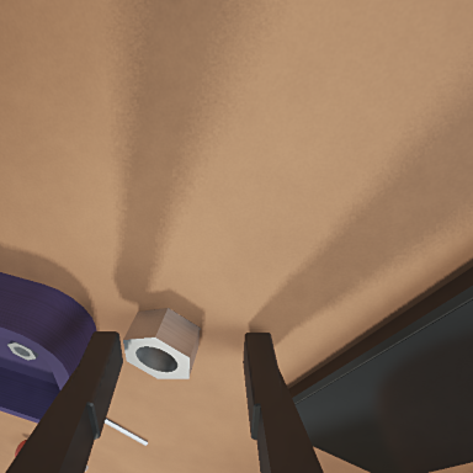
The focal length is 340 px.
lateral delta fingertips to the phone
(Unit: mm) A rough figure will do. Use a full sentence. The lateral shift required before the jaws line up with the phone is 78 millimeters to the right.
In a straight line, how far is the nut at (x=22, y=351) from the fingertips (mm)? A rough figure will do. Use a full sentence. The separation between the fingertips and the nut at (x=22, y=351) measures 93 millimeters.
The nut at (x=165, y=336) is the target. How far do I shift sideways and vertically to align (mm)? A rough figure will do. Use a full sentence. The in-plane displacement between the gripper axis and the nut at (x=165, y=336) amounts to 6 millimeters to the left and 7 millimeters up.
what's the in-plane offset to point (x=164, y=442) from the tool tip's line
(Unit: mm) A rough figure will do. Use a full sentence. To aim the arm at point (x=164, y=442), jog it 21 millimeters to the left and 128 millimeters down.
